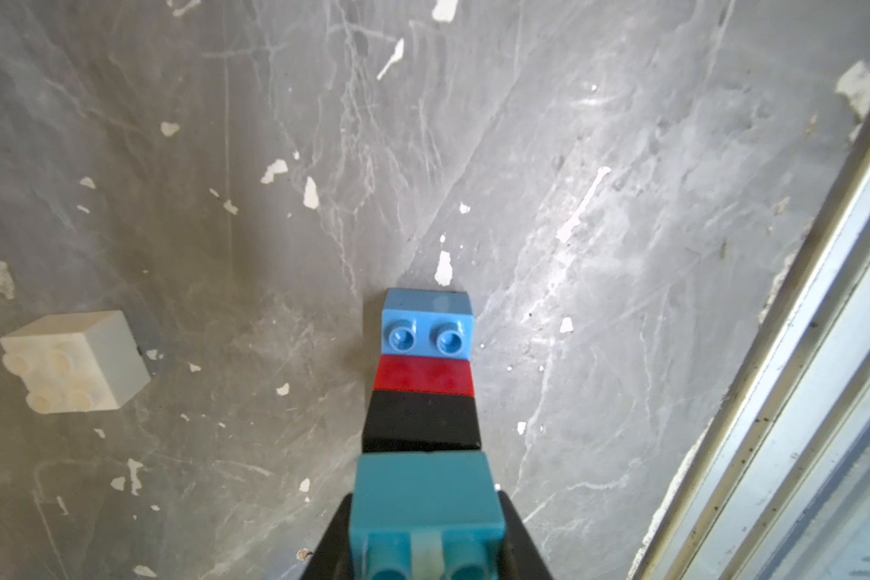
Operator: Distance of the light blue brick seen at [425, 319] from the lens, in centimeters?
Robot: 12.0 cm
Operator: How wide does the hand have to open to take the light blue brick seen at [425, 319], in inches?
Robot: 1.2 in
